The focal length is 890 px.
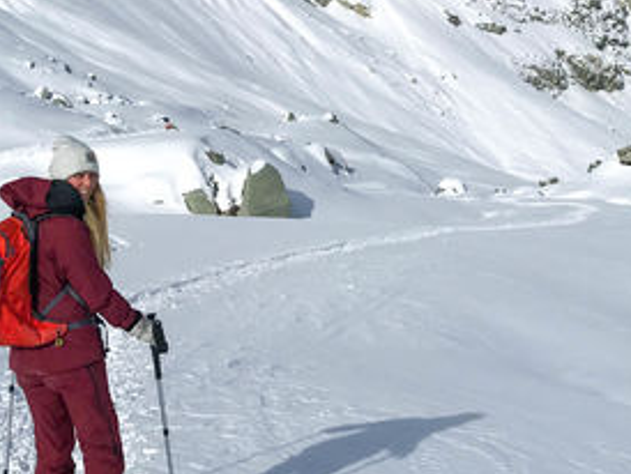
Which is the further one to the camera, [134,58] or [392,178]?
[134,58]

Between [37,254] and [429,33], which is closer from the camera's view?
[37,254]

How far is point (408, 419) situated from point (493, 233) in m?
13.4

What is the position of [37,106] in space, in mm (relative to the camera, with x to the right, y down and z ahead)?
(-8634, -4232, 29935)

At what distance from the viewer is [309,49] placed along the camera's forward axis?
6668 centimetres

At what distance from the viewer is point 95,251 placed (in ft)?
15.0

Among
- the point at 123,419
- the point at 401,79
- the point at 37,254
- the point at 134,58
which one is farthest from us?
the point at 401,79

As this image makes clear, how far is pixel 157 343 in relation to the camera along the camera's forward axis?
4689mm

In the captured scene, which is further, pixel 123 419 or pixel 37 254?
pixel 123 419

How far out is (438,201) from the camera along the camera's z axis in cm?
2818

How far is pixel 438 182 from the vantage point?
3661 cm

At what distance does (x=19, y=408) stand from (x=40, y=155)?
1526 cm

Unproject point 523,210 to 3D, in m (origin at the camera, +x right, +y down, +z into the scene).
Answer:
(6.26, -0.79, 26.38)

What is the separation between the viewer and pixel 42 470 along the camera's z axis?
4.62 meters

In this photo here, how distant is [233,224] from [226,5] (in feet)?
164

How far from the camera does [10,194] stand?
440 centimetres

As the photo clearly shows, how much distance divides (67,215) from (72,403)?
2.91ft

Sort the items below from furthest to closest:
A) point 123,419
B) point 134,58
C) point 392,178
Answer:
1. point 134,58
2. point 392,178
3. point 123,419

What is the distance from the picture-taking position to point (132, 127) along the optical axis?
102ft

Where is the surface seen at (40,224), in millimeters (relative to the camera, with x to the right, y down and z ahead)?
(-1220, -76, 4340)

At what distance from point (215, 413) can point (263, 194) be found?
1560 centimetres

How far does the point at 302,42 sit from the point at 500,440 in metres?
62.0

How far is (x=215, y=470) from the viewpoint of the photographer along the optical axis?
6214mm
